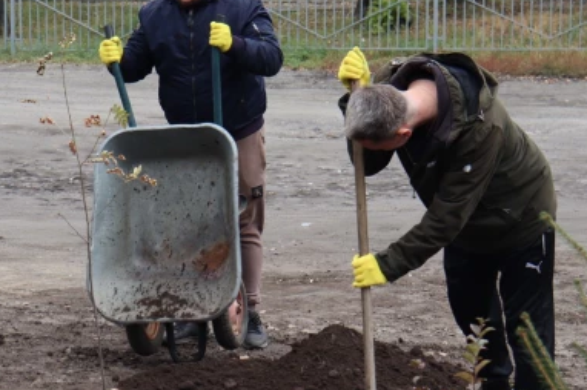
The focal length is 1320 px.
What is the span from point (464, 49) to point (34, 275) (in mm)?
12347

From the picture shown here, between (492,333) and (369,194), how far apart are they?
5698mm

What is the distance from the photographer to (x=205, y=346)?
6146mm

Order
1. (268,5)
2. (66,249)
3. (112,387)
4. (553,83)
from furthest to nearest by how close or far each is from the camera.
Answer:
1. (268,5)
2. (553,83)
3. (66,249)
4. (112,387)

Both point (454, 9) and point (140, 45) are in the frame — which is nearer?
point (140, 45)

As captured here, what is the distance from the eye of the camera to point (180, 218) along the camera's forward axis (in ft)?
20.6

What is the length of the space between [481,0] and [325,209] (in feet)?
33.8

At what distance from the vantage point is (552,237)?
4926 millimetres

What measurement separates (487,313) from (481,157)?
0.91 metres

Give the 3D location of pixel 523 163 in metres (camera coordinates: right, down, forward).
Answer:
(0.83, -0.11, 4.83)

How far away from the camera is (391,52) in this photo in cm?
1966

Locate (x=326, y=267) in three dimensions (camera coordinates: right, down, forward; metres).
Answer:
(0.21, 0.46, 8.41)

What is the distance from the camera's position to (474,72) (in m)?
4.56

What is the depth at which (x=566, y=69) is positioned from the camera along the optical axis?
17956mm

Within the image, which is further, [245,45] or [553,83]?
[553,83]

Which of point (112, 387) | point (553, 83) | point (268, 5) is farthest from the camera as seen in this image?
point (268, 5)

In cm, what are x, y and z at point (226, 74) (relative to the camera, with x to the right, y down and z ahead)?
(-31, -57, 620)

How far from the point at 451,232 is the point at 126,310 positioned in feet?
6.70

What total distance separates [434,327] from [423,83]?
270cm

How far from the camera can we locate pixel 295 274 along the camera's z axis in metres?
8.26

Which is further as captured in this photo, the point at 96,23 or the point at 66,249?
the point at 96,23

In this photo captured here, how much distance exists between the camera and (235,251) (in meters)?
5.84

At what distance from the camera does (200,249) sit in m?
6.27
